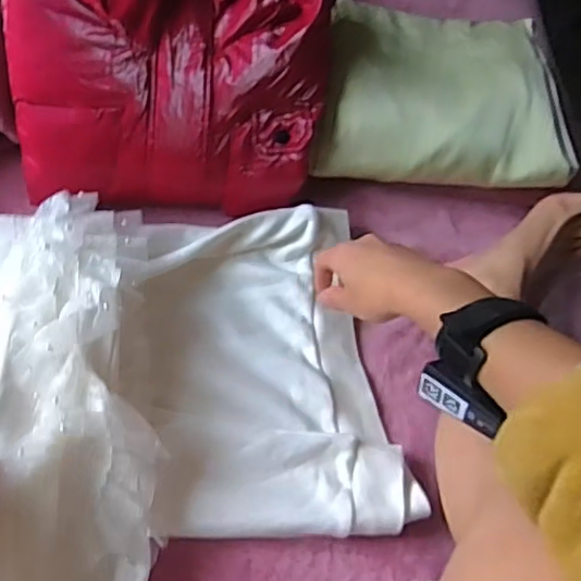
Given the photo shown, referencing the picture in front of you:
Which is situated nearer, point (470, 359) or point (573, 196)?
point (470, 359)

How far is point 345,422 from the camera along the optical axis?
2.164ft

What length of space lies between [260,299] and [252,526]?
0.233 meters

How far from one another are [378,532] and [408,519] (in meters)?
0.029

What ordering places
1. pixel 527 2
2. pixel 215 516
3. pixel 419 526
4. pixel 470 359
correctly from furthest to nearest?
pixel 527 2, pixel 419 526, pixel 215 516, pixel 470 359

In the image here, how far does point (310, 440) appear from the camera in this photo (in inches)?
24.38

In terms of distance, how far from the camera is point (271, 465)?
0.607 m

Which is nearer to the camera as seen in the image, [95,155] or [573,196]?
[95,155]

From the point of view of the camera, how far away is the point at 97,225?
62.7cm

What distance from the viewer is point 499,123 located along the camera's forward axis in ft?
2.512

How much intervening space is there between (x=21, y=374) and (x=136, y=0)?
38.7cm

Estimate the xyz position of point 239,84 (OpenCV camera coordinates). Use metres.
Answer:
(-0.059, -0.216, 0.676)

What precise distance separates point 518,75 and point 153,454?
0.582 meters

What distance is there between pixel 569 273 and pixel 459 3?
1.427 feet

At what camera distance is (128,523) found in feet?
1.704

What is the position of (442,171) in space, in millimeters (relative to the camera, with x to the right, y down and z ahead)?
(155, -131, 765)

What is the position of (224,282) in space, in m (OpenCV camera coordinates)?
(-0.077, -0.009, 0.688)

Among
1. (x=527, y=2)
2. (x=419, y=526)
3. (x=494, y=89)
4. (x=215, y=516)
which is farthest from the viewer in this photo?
(x=527, y=2)

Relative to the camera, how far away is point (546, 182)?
2.590 ft

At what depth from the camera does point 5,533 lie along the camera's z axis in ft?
1.504

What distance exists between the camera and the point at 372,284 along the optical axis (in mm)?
498

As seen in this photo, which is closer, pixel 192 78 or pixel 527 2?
pixel 192 78

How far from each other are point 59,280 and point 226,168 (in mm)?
226
